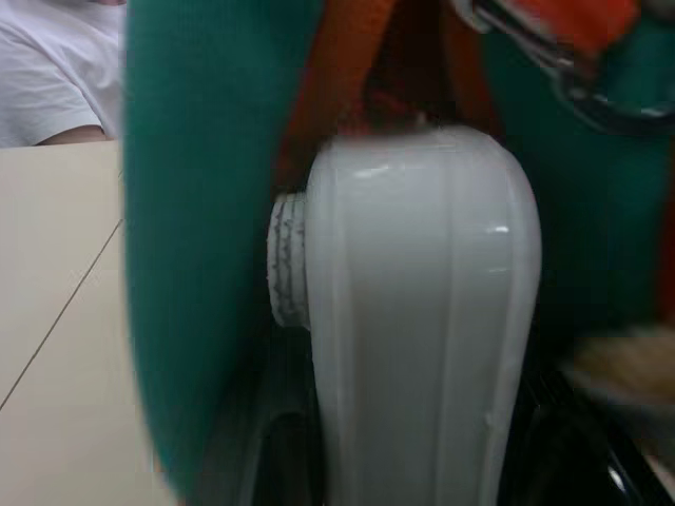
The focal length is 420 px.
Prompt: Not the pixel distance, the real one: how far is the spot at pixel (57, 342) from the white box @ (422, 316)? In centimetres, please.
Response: 34.8 centimetres

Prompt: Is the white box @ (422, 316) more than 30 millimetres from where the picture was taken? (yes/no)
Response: yes

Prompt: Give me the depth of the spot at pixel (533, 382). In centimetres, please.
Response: 6.1 centimetres

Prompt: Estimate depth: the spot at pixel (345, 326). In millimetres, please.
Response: 57 millimetres

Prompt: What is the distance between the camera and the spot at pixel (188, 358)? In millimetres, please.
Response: 63 millimetres

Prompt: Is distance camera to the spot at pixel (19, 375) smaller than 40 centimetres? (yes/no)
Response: yes

